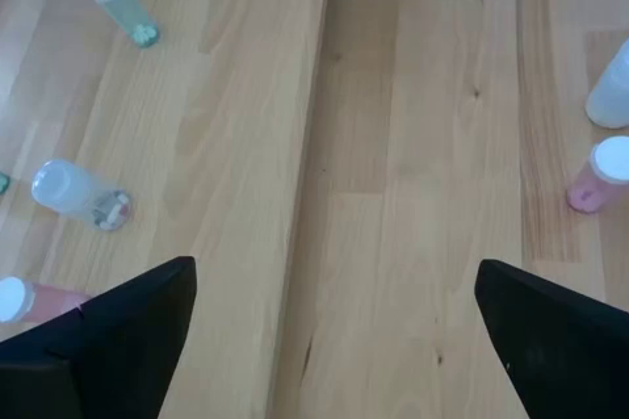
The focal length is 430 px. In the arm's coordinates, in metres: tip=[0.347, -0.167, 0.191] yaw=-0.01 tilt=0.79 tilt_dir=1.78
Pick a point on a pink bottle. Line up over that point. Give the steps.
Pink bottle: pixel (619, 163)
Going straight down, the gripper lands at: (379, 354)
Offset right in the image ≈ 0.141 m
Offset up in the image ≈ 0.089 m
Image right, in the arm's axes = (cos(yaw), sin(yaw)) = (cos(-0.01), sin(-0.01)) = (1.000, -0.010)
Image up, in the arm's axes = (-sin(yaw), cos(yaw)) = (0.010, 1.000)
Move = offset right × image right + offset up × image up = 0.141 × (1.000, -0.010) + 0.089 × (0.010, 1.000) = (0.142, 0.088) m
New position = tip + move = (0.347, -0.167) + (0.142, 0.088) = (0.489, -0.079) m
Length of the move = √(0.142² + 0.088²) = 0.167 m
Lined up already (within 0.02 m)? 0.167 ≥ 0.02, so no
